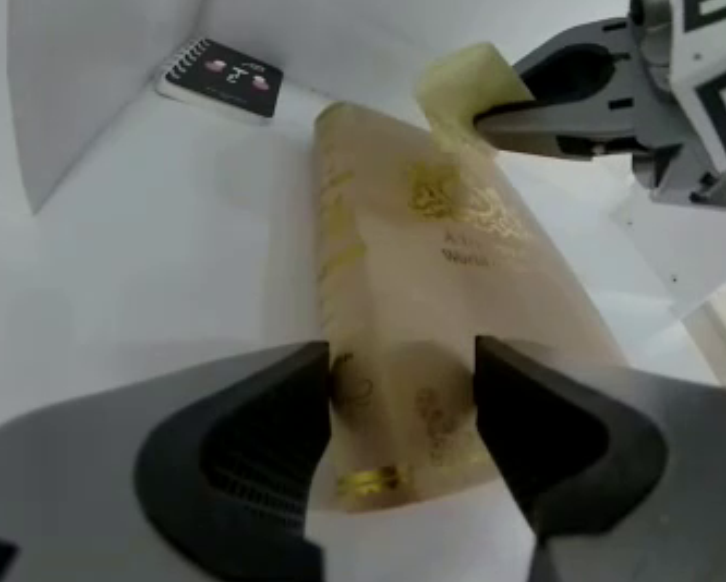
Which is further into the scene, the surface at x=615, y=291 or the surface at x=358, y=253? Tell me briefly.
The more distant is the surface at x=615, y=291.
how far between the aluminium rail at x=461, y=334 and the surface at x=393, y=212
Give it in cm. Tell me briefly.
I can't tell, because I don't see any aluminium rail.
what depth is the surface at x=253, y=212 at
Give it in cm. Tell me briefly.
Somewhere near 16.8 cm.
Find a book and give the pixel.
x=225, y=79
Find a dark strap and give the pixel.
The camera can't see the dark strap from here.
